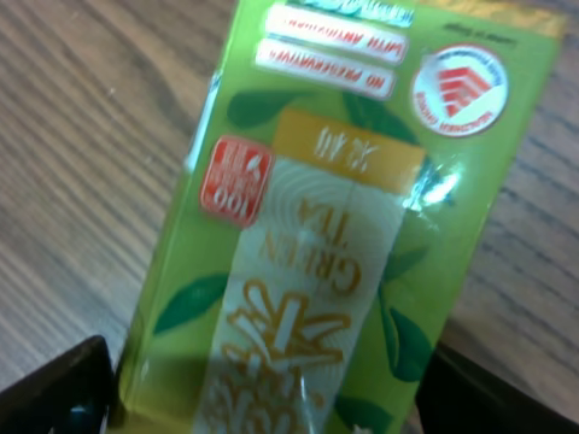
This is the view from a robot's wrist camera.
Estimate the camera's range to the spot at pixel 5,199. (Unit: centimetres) Approx. 12.0 cm
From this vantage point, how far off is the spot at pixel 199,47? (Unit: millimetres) Approx. 111 mm
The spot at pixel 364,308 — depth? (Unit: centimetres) Approx. 7.0 cm
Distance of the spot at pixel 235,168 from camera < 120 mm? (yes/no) Yes
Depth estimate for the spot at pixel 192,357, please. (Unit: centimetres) Approx. 7.3 cm
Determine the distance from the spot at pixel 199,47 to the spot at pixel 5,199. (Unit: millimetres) Approx. 80 mm
